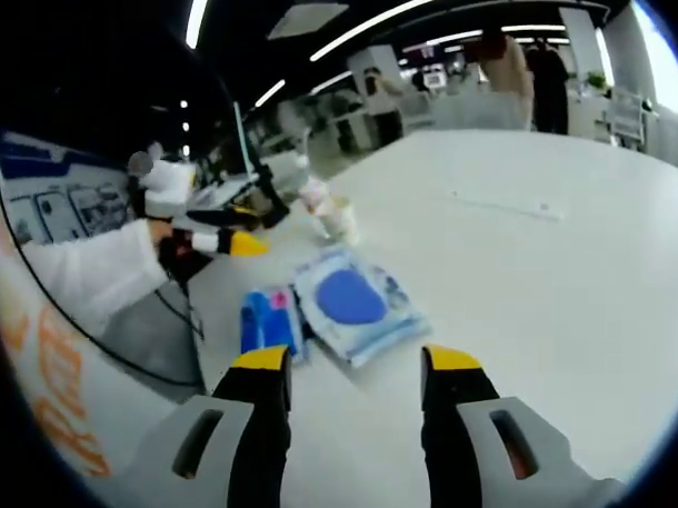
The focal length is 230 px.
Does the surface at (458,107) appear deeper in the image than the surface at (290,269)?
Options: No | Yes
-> Yes
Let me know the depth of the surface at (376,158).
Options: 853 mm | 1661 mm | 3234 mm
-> 853 mm
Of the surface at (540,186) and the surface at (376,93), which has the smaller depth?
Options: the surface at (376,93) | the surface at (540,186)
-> the surface at (540,186)
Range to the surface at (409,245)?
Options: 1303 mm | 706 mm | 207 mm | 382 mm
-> 382 mm
